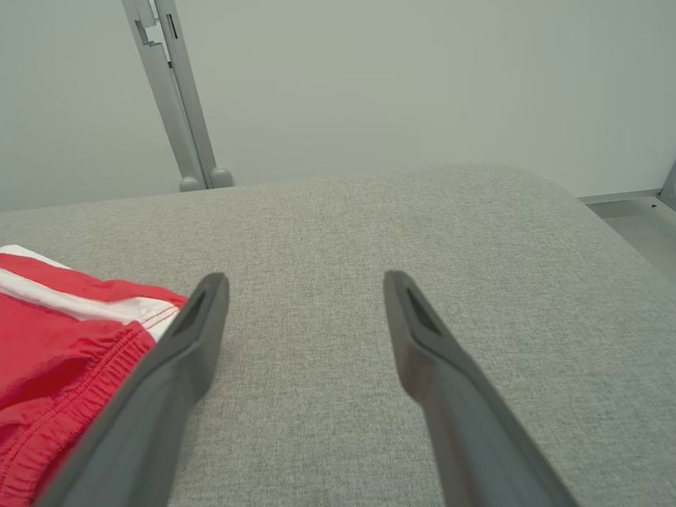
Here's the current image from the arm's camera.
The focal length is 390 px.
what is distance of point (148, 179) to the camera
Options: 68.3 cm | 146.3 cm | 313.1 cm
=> 68.3 cm
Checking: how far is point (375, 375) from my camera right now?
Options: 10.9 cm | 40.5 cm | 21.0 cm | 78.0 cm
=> 21.0 cm
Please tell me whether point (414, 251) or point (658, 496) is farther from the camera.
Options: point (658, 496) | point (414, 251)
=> point (414, 251)
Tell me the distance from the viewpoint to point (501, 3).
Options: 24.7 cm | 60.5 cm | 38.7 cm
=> 60.5 cm
